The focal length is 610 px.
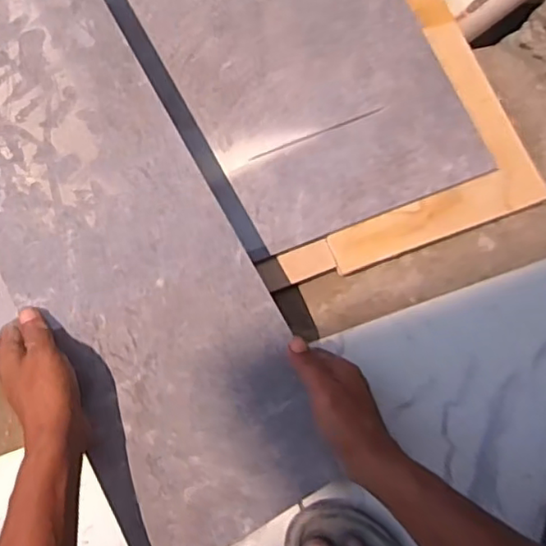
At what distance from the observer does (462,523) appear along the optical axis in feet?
1.557

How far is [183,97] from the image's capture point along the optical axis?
26.46 inches

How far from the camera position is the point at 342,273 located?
2.230ft

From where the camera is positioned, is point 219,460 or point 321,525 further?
point 321,525

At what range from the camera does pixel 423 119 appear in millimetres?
720

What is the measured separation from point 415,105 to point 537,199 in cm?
16.9

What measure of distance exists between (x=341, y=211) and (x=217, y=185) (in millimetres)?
139

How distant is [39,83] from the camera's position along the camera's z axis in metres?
0.550

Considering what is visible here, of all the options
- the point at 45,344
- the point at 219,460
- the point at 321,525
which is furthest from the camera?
the point at 321,525

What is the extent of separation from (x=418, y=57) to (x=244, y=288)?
0.374m

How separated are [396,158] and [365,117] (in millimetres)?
58

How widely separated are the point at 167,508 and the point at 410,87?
52.6cm

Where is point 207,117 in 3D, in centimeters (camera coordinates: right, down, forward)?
(-7.5, -17.6, 67.3)

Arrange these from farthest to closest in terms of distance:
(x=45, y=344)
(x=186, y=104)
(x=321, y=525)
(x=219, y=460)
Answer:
1. (x=186, y=104)
2. (x=321, y=525)
3. (x=219, y=460)
4. (x=45, y=344)

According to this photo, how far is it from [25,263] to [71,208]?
0.065 m

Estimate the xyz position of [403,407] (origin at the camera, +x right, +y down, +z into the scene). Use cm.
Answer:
(12.8, 13.4, 65.0)

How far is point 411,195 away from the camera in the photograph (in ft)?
2.291

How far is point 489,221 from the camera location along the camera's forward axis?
2.323 feet

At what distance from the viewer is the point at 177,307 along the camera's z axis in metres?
0.538

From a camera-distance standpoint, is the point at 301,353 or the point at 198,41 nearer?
the point at 301,353

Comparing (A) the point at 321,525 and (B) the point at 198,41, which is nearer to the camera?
(A) the point at 321,525

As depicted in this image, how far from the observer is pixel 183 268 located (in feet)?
1.786

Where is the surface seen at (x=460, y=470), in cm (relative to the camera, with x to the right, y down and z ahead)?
(17.9, 19.2, 64.4)
